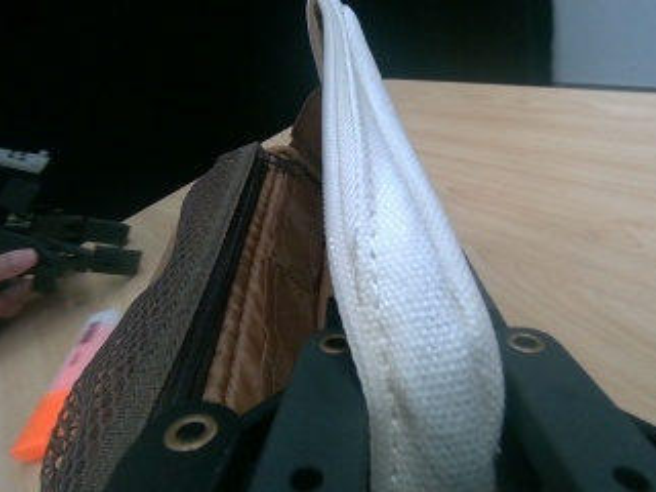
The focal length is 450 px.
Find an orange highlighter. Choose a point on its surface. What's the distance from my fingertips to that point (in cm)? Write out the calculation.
Where the fingertips would meet: pixel (401, 271), depth ~ 11.2 cm
Orange highlighter: pixel (27, 449), depth ~ 26.1 cm
Forward = object depth - fingertip depth = 26.1 - 11.2 = 14.9 cm
Right of the fingertips ~ -20.8 cm
Down from the fingertips ~ 11.4 cm
Straight-line distance = sqrt(forward**2 + right**2 + down**2) = sqrt(14.9**2 + (-20.8)**2 + 11.4**2) = 28.0 cm
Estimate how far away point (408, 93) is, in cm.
60.4
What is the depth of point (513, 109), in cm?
47.0
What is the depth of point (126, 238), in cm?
46.6
